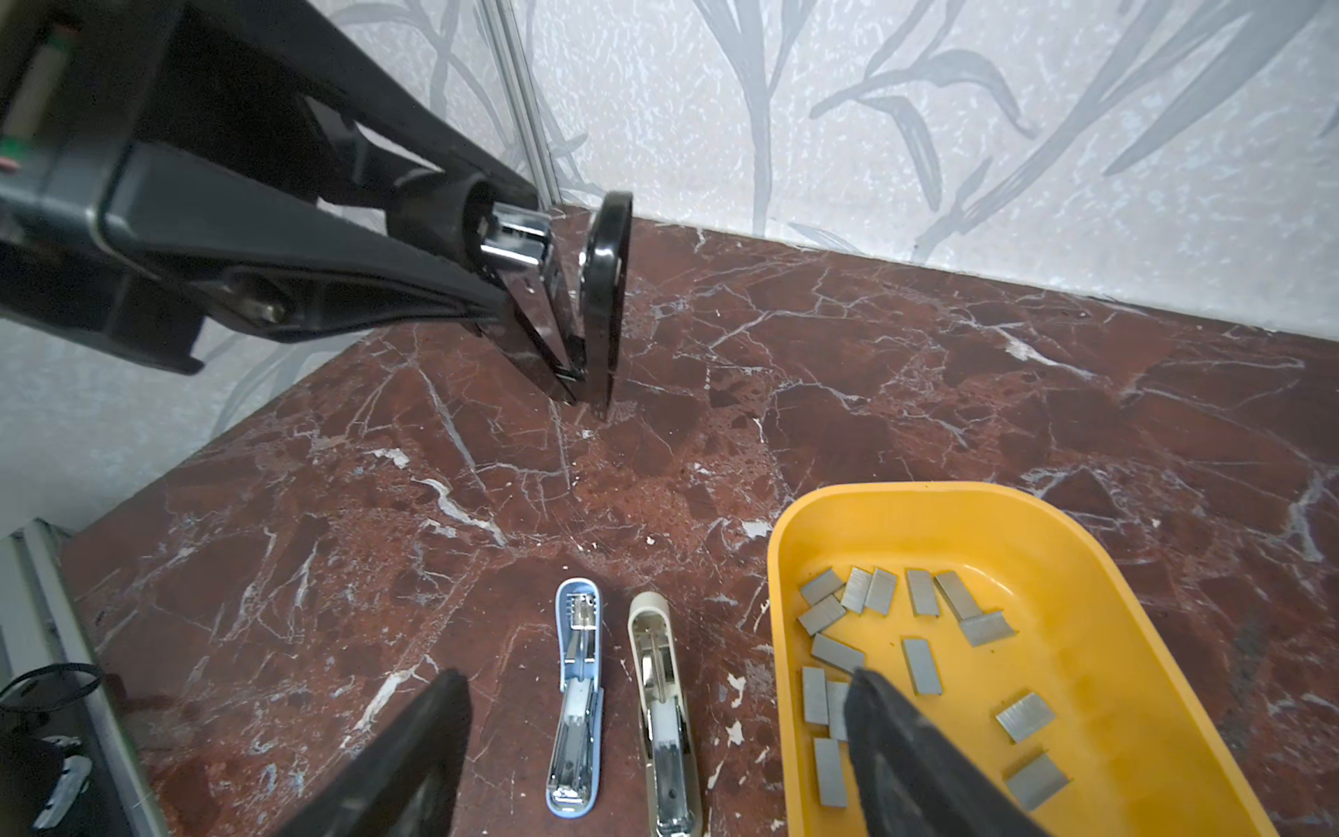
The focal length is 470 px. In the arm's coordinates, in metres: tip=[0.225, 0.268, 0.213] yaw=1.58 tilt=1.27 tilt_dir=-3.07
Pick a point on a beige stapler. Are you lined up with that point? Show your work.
Beige stapler: at (663, 725)
Where the gripper would land, going straight down: below the image
Gap right in the image ≈ -0.025 m
Gap up in the image ≈ 0.043 m
Image right, in the arm's axes = (cos(yaw), sin(yaw)) = (cos(1.58), sin(1.58)) = (-0.009, 1.000)
Image up, in the arm's axes = (-sin(yaw), cos(yaw)) = (-1.000, -0.009)
Move = gap right × image right + gap up × image up = -0.025 × (-0.009, 1.000) + 0.043 × (-1.000, -0.009) = (-0.043, -0.025) m
New position = tip + move = (0.225, 0.268) + (-0.043, -0.025) = (0.182, 0.243) m
Length of the move = √((-0.043)² + (-0.025)²) = 0.050 m
Lined up (within 0.02 m)? 0.050 ≥ 0.02, so no
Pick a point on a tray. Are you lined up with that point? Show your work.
Tray: at (943, 492)
Where the gripper would land, going straight down: below the image
Gap right in the image ≈ 0.147 m
Gap up in the image ≈ 0.135 m
Image right, in the arm's axes = (cos(yaw), sin(yaw)) = (cos(1.58), sin(1.58)) = (-0.009, 1.000)
Image up, in the arm's axes = (-sin(yaw), cos(yaw)) = (-1.000, -0.009)
Move = gap right × image right + gap up × image up = 0.147 × (-0.009, 1.000) + 0.135 × (-1.000, -0.009) = (-0.136, 0.146) m
New position = tip + move = (0.225, 0.268) + (-0.136, 0.146) = (0.089, 0.414) m
Length of the move = √((-0.136)² + 0.146²) = 0.200 m
Lined up (within 0.02 m)? 0.200 ≥ 0.02, so no
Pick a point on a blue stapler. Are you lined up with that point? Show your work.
Blue stapler: at (575, 695)
Where the gripper would land, going straight down: below the image
Gap right in the image ≈ -0.075 m
Gap up in the image ≈ 0.061 m
Image right, in the arm's axes = (cos(yaw), sin(yaw)) = (cos(1.58), sin(1.58)) = (-0.009, 1.000)
Image up, in the arm's axes = (-sin(yaw), cos(yaw)) = (-1.000, -0.009)
Move = gap right × image right + gap up × image up = -0.075 × (-0.009, 1.000) + 0.061 × (-1.000, -0.009) = (-0.060, -0.076) m
New position = tip + move = (0.225, 0.268) + (-0.060, -0.076) = (0.165, 0.192) m
Length of the move = √((-0.060)² + (-0.076)²) = 0.097 m
Lined up (within 0.02 m)? 0.097 ≥ 0.02, so no
